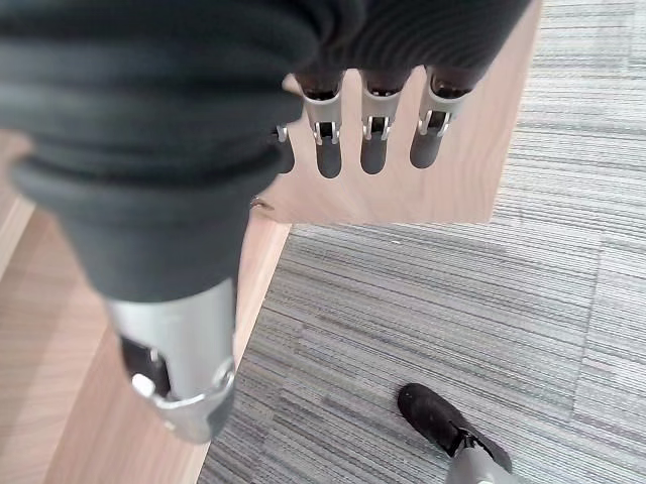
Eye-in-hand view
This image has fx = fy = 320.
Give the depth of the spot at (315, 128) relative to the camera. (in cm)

I'd say 15.8 centimeters.

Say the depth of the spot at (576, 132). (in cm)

Approximately 59.4 centimeters.

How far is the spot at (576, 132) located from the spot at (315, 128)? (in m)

approx 0.684 meters

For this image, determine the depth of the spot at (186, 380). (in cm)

Roughly 7.7 centimeters from the viewpoint.

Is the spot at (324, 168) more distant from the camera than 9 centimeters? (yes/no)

Yes.

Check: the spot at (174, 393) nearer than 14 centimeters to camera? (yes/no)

Yes.

